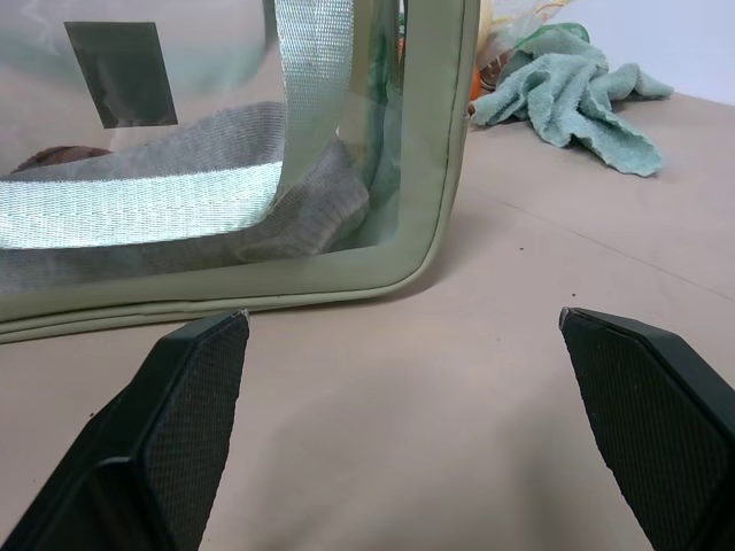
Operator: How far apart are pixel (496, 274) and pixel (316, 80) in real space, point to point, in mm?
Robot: Looks like 142 mm.
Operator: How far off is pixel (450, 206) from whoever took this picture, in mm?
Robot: Somewhere near 197 mm.
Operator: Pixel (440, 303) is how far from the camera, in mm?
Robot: It's about 221 mm away.
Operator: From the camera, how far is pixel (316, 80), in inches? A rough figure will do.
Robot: Around 6 in.
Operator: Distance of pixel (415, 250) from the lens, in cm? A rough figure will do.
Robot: Approximately 21 cm.
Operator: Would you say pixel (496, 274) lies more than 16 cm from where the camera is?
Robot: Yes
